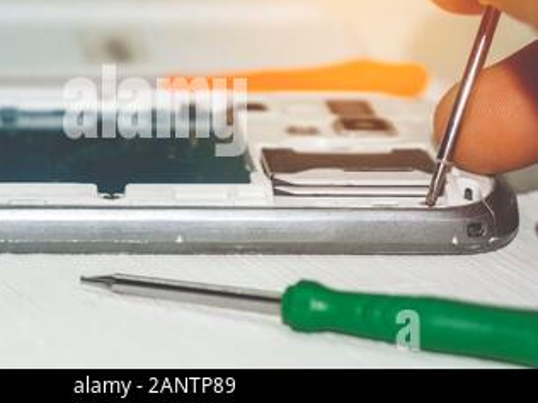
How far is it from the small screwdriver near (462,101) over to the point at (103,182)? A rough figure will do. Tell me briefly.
Roughly 66 mm in a straight line.
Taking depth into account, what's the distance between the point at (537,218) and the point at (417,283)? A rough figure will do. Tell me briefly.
Straight line: 39 mm.
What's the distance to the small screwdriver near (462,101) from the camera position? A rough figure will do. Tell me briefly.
The depth is 316 mm.
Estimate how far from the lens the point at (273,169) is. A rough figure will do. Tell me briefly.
Estimated at 318 mm.
